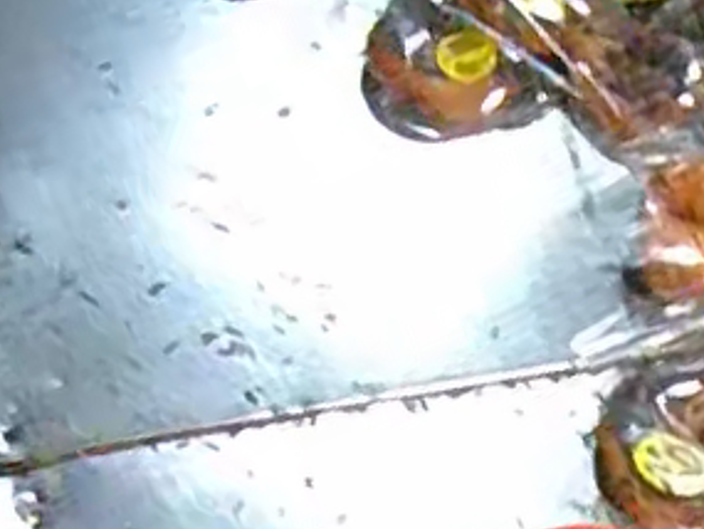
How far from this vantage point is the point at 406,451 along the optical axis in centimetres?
75.0

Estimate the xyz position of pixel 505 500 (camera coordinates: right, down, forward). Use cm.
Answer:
(8.2, 12.6, 73.2)

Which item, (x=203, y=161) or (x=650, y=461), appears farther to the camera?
(x=203, y=161)

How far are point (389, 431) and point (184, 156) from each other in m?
0.22

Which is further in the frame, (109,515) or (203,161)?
(203,161)

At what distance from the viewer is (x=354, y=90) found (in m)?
0.86

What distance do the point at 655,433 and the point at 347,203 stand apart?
0.23 m

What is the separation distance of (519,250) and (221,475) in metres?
0.23

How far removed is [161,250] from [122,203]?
0.136 feet

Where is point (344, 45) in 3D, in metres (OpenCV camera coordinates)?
(-0.005, -0.140, 0.885)

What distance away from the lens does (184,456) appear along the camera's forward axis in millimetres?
742

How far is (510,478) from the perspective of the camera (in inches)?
29.20

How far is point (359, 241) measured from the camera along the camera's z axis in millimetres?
819

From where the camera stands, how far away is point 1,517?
713 mm

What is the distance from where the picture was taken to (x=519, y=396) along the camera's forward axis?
773 mm

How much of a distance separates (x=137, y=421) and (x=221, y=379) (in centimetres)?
5.1

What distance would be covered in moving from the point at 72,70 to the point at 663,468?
1.486 ft

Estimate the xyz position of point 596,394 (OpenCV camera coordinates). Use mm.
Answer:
(138, 73, 774)

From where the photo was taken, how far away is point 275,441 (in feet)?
2.46

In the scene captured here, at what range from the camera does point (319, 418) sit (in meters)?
0.76
